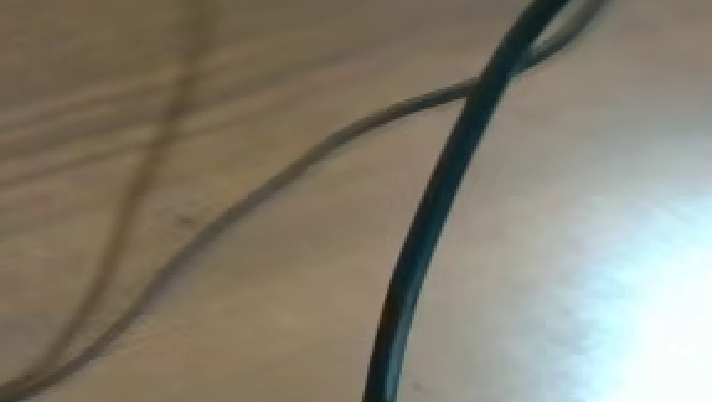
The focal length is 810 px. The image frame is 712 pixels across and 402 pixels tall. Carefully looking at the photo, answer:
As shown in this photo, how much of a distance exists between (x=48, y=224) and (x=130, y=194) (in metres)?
0.03

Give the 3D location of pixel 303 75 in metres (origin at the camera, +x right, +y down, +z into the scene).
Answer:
(-0.020, -0.049, 0.312)

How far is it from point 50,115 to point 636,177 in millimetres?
235

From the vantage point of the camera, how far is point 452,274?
0.33 m

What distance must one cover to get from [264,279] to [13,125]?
11.2 centimetres

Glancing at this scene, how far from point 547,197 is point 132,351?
0.18 metres

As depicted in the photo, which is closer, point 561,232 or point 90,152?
point 90,152

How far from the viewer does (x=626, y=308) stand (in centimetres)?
34.3

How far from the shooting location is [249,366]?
33.4 cm

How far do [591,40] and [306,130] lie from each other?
0.12 meters

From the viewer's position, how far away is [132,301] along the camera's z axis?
0.33m

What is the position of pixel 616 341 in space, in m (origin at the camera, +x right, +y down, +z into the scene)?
(0.112, 0.060, 0.346)

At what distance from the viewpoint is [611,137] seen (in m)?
0.33

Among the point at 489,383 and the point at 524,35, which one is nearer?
the point at 524,35

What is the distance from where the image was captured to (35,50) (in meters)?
0.30

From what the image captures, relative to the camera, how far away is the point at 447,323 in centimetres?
33.8

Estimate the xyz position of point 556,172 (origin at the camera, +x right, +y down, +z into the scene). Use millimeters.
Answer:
(83, -12, 328)

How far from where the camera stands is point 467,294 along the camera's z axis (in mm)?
335

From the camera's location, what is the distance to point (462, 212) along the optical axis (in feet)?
1.08

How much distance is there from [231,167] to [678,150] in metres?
0.18

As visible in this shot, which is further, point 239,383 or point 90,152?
point 239,383
